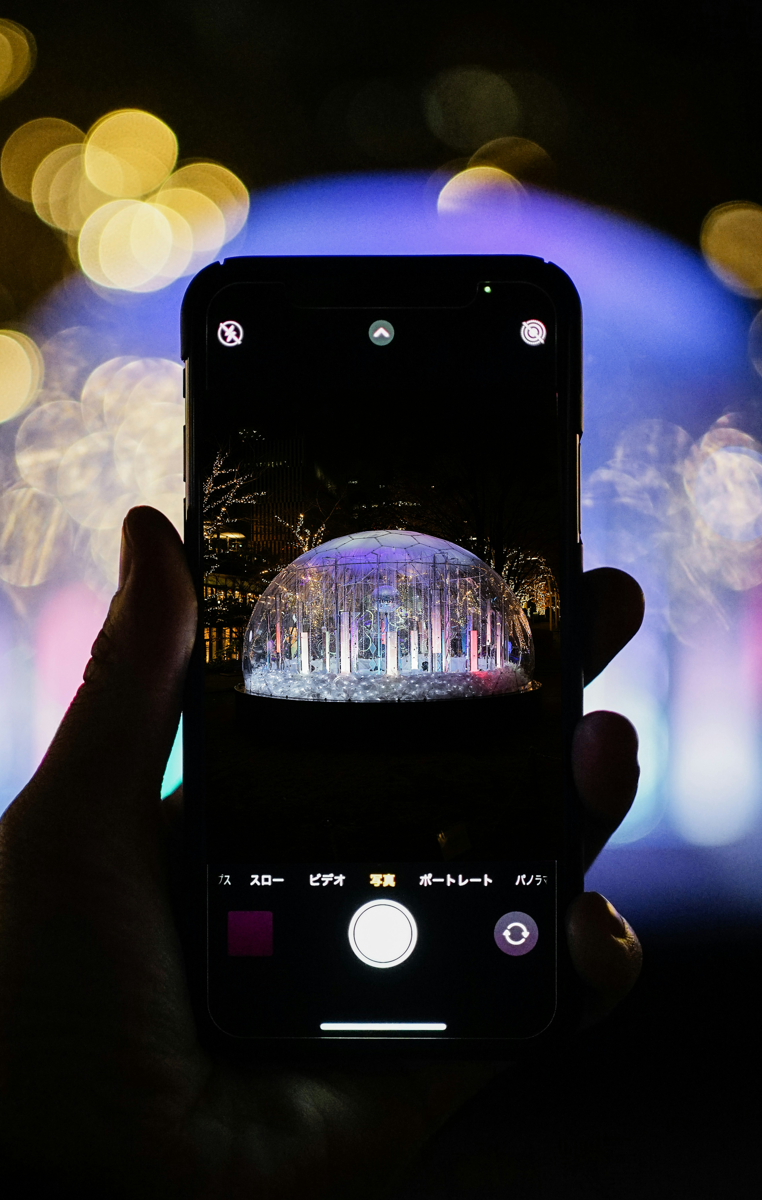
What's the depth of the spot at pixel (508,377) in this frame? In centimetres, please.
15.1 centimeters
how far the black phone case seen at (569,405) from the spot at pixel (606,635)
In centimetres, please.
4.5 centimeters
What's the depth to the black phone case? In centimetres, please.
15.0 centimeters
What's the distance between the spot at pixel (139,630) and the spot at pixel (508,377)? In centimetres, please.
8.3 centimeters
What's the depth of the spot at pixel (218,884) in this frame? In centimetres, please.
14.4 centimeters
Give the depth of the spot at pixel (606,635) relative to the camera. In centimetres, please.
15.7 centimeters
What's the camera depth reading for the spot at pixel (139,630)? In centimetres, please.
14.4 centimeters
